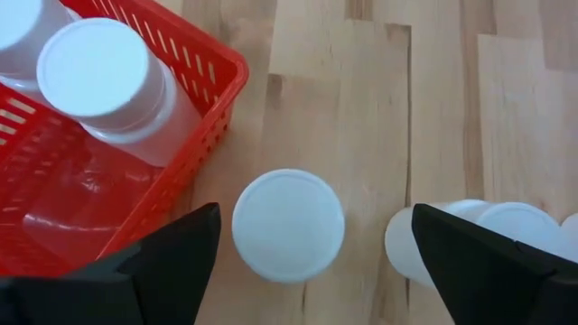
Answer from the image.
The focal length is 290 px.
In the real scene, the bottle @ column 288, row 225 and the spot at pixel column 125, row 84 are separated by 7 cm, point to point.
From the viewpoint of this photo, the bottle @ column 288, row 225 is 9 cm away.
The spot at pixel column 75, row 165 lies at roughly 16 cm from the camera.
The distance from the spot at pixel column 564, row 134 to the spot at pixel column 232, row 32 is 21 cm.
